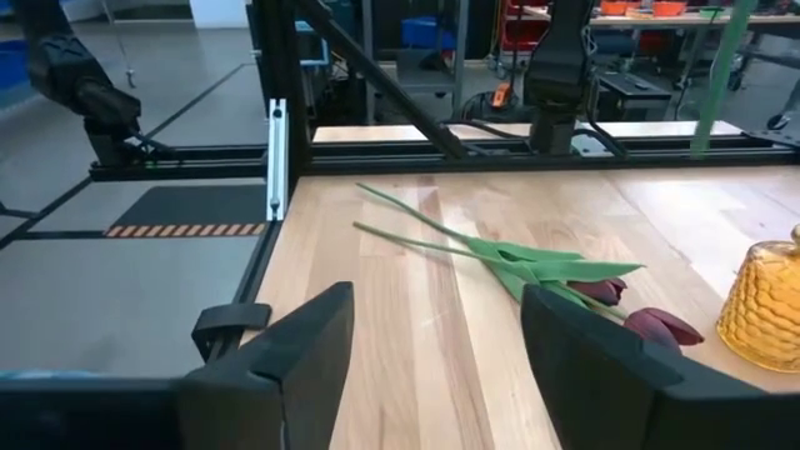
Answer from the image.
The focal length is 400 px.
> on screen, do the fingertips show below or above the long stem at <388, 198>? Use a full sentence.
The fingertips appear below the long stem at <388, 198> in the picture.
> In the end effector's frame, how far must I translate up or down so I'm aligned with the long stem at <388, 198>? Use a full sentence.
The TCP, moving up or down in the tool frame to center on the long stem at <388, 198>, needs to go 8.7 cm down.
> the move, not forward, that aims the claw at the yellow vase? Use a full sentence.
In the plane at right angles to the fingers, the tool must move to align with the yellow vase by 24.7 cm to the right and 10.8 cm down.
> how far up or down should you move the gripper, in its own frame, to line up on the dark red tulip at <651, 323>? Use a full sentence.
The gripper's vertical error to the dark red tulip at <651, 323>, expressed in its own frame, is 11.3 cm down.
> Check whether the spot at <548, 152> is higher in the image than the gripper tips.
Yes.
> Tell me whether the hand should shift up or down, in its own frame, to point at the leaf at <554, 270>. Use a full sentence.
To aim directly at the leaf at <554, 270>, the end effector must shift, in its own frame, down.
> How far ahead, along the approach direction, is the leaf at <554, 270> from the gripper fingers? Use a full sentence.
Depth-wise, along the approach, the leaf at <554, 270> lies in front of the fingers by 22.0 cm.
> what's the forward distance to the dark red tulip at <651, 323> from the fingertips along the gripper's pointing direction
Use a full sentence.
Measured along the approach axis, the fingertips are short of the dark red tulip at <651, 323> by 15.4 cm.
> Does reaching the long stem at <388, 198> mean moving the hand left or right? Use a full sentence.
To bring the tool in line with the long stem at <388, 198>, nudge it left.
